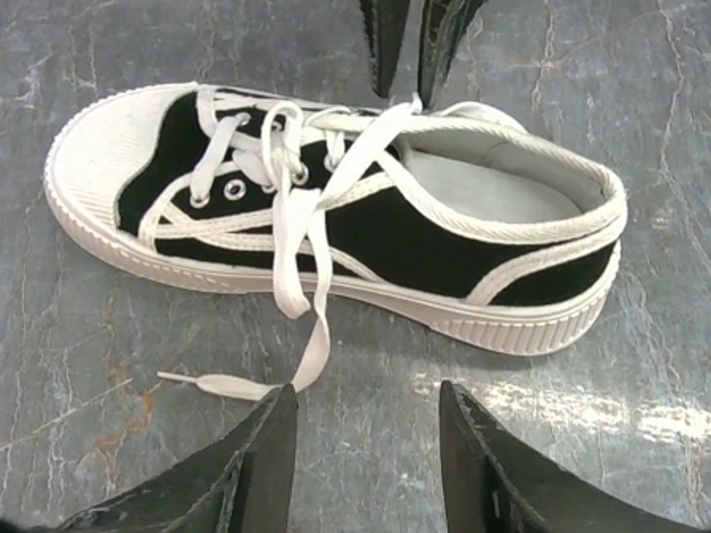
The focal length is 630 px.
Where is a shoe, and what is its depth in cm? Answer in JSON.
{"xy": [448, 218], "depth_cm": 21.4}
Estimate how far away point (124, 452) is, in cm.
26.0
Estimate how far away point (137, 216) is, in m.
0.251
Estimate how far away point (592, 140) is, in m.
0.319
